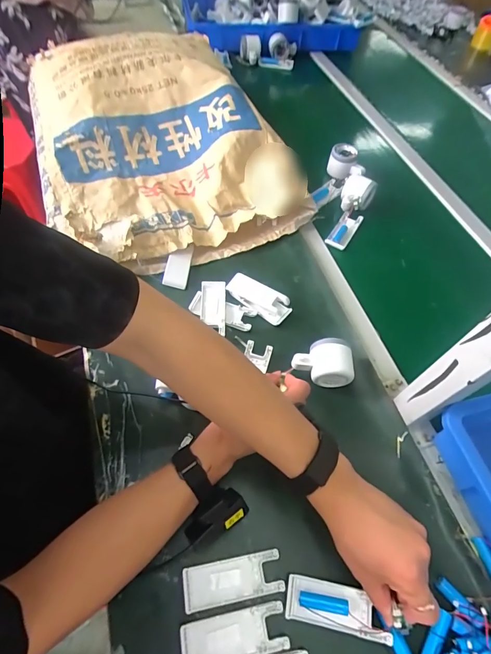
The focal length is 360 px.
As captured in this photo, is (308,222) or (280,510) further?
(308,222)

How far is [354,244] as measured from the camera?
0.729 m

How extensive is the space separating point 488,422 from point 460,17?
1.842 metres

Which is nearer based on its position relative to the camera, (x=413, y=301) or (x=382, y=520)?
(x=382, y=520)

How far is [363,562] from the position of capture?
1.067 ft

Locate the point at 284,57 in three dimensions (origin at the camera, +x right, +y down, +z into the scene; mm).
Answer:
(137, -955, 1268)

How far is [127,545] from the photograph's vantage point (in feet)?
1.186

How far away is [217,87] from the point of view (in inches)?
32.79

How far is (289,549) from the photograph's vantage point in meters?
0.404

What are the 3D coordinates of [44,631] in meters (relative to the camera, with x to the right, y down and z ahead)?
(-0.174, 0.265, 0.311)

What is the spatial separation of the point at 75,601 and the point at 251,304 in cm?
42.6

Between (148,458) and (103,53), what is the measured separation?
3.084 feet

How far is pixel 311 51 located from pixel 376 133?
504 millimetres

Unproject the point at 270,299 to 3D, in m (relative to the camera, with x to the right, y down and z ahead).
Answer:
(0.041, -0.046, 0.593)

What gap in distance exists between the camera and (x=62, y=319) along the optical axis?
277mm

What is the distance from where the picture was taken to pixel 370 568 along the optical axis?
1.060ft

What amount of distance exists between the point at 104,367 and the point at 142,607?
0.296 meters

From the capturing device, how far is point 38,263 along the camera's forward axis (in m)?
0.265

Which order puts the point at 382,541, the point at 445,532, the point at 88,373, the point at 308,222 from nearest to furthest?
the point at 382,541 → the point at 445,532 → the point at 88,373 → the point at 308,222

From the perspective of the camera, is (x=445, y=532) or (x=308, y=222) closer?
(x=445, y=532)

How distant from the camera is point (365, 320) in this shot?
1.944 feet

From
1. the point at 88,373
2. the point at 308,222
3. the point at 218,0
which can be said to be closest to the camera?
the point at 88,373

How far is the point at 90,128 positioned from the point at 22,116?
0.762 m
